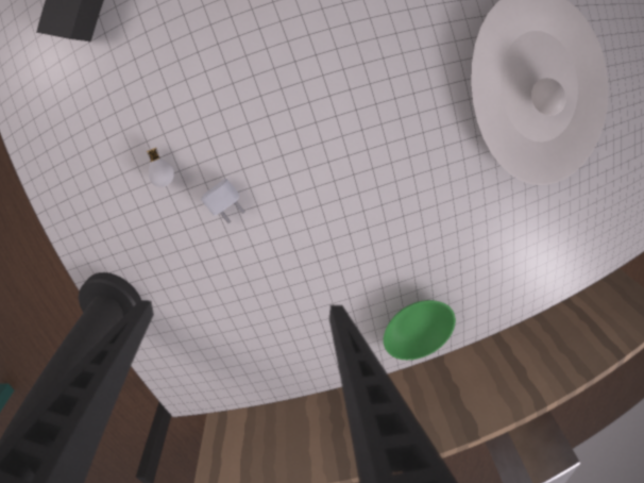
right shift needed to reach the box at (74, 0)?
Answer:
No.
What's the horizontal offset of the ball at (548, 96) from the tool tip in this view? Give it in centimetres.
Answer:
Best guess: 30.0 cm to the right.
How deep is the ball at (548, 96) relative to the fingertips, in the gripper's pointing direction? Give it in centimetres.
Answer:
Looks like 21.6 cm.
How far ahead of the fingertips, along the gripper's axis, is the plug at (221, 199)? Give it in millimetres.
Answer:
Estimated 247 mm.
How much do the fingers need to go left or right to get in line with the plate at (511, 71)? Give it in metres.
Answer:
Just about 0.272 m to the right.
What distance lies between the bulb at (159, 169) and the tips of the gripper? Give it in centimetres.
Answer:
approx 26.4 cm
